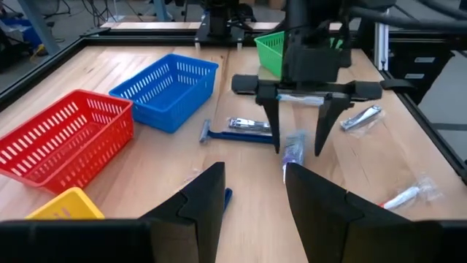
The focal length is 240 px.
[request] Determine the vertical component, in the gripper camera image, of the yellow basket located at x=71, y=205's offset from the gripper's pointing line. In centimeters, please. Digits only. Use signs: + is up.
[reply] -8.8
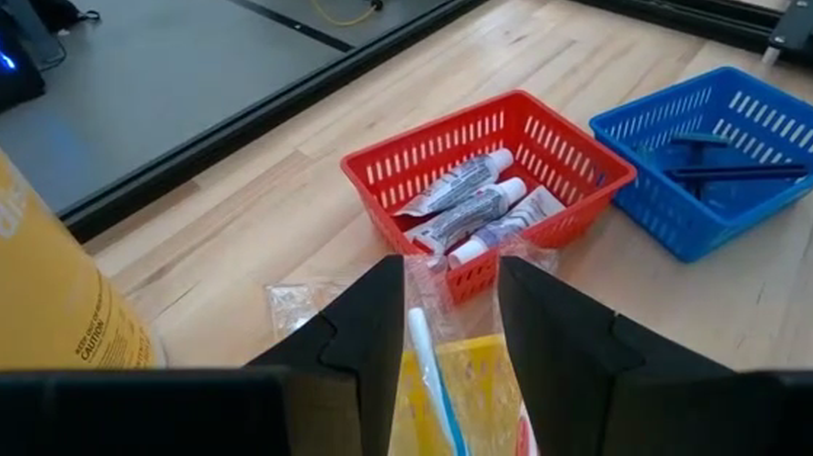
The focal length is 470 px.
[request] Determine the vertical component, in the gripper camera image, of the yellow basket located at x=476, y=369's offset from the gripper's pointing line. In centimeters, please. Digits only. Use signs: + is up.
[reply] -8.2
